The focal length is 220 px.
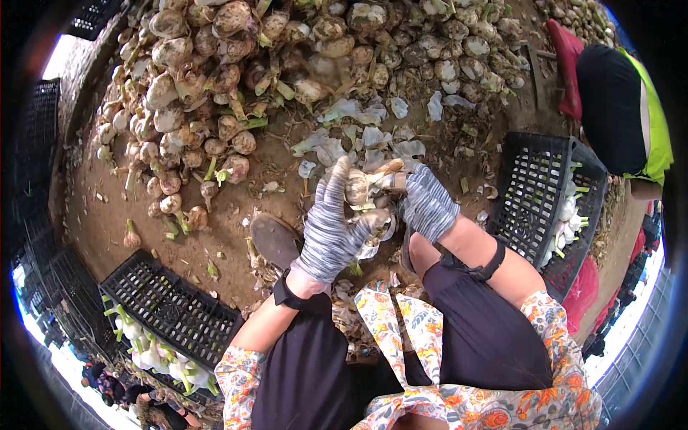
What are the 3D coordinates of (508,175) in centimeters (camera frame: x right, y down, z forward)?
(43.3, -11.1, 44.8)

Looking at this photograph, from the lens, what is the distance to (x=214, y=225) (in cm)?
47.5

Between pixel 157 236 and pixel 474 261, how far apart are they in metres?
0.756

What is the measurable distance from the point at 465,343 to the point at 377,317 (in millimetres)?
122

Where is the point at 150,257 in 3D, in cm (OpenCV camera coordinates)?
(-59.9, 12.2, 47.7)

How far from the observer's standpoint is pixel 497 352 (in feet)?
0.550

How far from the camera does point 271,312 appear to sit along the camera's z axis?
0.916 feet

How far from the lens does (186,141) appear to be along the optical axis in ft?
0.986

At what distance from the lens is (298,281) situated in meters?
0.278

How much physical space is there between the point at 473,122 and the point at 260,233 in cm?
55.4

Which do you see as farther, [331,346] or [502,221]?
[502,221]

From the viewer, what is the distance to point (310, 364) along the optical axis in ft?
0.749

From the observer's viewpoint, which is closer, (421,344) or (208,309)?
(421,344)

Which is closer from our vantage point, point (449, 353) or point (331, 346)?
point (449, 353)

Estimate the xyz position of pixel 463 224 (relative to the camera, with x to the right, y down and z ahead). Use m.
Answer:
(0.147, 0.008, 0.242)

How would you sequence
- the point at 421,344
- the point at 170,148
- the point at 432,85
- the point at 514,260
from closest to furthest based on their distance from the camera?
the point at 421,344
the point at 514,260
the point at 170,148
the point at 432,85

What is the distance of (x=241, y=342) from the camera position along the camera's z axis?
268 millimetres

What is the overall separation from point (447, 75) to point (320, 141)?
0.296m

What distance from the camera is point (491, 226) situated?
510 millimetres

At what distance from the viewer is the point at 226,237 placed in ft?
1.593

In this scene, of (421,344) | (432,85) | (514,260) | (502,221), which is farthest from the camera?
(502,221)

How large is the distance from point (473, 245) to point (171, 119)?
48.2cm

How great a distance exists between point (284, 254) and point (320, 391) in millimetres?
307
